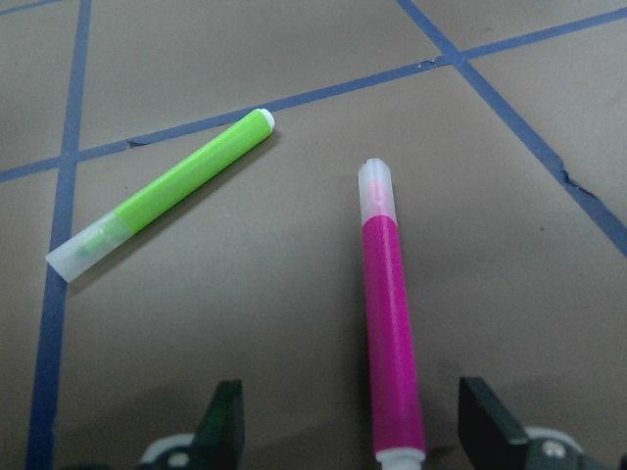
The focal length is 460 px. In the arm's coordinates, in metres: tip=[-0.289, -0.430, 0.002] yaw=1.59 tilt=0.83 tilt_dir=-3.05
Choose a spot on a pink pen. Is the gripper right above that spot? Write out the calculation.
Pink pen: at (397, 416)
Spot straight below the gripper: (349, 402)
Offset right in the picture ~ 0.015 m
Offset up in the picture ~ -0.010 m
Picture right, in the arm's axes = (cos(yaw), sin(yaw)) = (cos(1.59), sin(1.59)) = (-0.019, 1.000)
Picture up, in the arm's axes = (-sin(yaw), cos(yaw)) = (-1.000, -0.019)
Move = offset right * picture right + offset up * picture up = 0.015 * (-0.019, 1.000) + (-0.010) * (-1.000, -0.019) = (0.010, 0.015) m
Goal = tip + move = (-0.289, -0.430) + (0.010, 0.015) = (-0.279, -0.415) m
Length of the move = sqrt(0.010**2 + 0.015**2) = 0.018 m
Lined up (within 0.02 m)? 0.018 < 0.02, so yes
